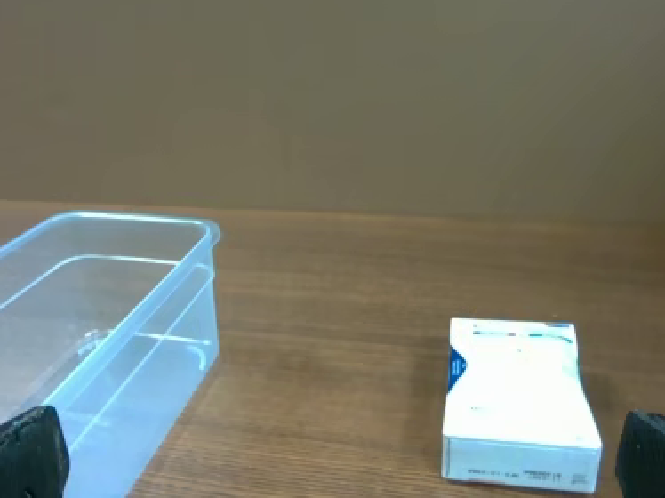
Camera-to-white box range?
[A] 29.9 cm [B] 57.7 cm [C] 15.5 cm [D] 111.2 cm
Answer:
[A] 29.9 cm
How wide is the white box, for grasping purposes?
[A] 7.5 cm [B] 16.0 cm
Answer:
[A] 7.5 cm
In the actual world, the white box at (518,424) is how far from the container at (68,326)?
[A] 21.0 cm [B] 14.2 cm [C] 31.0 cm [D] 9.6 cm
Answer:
[C] 31.0 cm
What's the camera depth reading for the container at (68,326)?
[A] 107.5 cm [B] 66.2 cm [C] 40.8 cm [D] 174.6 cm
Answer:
[C] 40.8 cm
